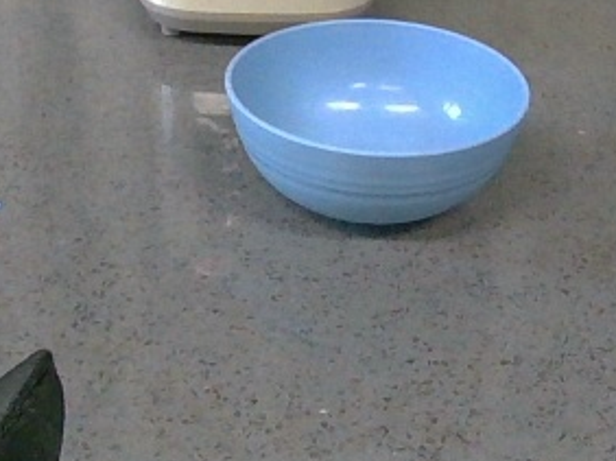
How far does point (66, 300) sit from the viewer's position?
1.125 feet

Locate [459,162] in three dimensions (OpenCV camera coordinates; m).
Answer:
(0.061, -0.027, 0.346)

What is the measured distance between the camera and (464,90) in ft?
1.407

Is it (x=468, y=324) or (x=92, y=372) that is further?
(x=468, y=324)

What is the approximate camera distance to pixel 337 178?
34.8 cm

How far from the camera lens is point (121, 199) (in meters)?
0.405

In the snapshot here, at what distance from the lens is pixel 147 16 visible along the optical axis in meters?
0.595

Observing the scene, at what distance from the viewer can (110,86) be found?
50.3 centimetres

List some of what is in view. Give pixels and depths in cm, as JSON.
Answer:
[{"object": "blue bowl", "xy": [378, 121], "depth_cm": 44.2}]

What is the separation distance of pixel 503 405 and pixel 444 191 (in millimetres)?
97

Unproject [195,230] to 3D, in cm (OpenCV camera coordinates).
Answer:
(-4.9, 0.0, 38.6)

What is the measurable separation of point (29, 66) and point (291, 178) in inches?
9.45

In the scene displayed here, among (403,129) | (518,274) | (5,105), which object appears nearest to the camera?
(518,274)

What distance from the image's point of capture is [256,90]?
412 mm

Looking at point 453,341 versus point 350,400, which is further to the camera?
point 453,341

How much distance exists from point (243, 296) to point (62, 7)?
1.123 feet

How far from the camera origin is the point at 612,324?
33.8 cm

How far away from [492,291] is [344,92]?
147 mm
